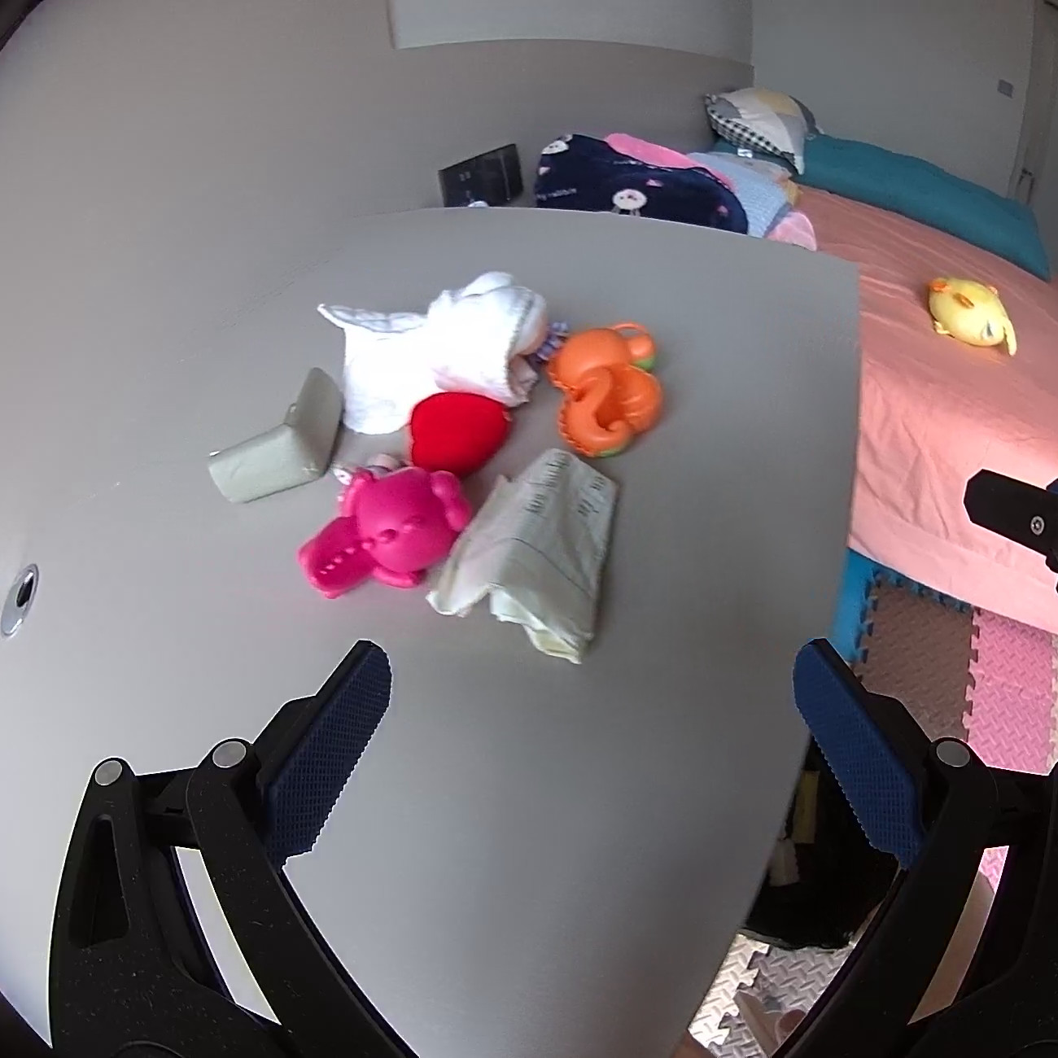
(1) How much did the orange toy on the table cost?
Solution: Can't tell from the photo.
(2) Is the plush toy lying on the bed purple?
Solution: No, it's yellow.
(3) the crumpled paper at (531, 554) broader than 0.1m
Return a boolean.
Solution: false
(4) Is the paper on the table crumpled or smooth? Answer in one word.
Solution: Crumpled
